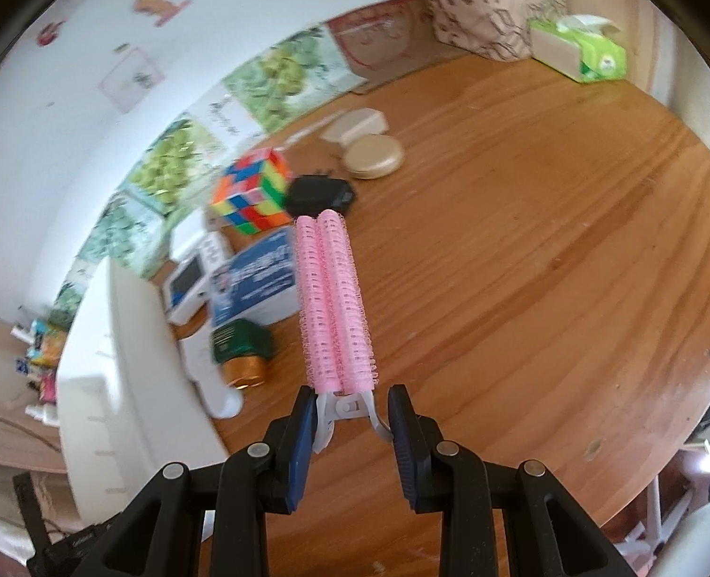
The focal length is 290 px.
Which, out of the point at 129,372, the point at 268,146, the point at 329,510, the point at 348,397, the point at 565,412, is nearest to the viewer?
the point at 348,397

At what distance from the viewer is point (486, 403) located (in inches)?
5.82

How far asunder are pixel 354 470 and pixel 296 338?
4.05 inches

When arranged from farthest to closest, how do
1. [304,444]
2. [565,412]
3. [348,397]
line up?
[565,412], [348,397], [304,444]

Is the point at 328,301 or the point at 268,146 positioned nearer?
the point at 328,301

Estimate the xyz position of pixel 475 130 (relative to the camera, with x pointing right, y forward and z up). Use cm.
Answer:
(11.2, 22.9, 15.1)

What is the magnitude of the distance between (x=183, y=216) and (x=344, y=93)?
11.09 inches

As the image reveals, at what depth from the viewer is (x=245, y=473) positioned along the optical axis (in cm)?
6.1

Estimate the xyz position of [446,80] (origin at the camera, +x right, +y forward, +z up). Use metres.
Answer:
(0.110, 0.276, 0.256)

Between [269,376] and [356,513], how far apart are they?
0.386 ft

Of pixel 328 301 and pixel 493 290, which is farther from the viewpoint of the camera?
pixel 493 290

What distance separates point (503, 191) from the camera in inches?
7.70

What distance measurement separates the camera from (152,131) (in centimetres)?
28.2

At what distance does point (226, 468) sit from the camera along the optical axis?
0.06 metres

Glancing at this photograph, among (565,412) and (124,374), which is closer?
(565,412)

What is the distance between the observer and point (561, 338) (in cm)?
14.4

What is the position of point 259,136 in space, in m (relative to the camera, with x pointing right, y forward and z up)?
(-0.133, 0.359, 0.220)

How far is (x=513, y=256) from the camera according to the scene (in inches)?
6.89

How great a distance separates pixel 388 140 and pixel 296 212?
104mm

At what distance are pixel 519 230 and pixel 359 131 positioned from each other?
0.17 metres

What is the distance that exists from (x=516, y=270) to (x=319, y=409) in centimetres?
14.9

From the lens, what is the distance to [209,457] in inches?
6.99

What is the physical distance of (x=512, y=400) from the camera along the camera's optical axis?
143mm
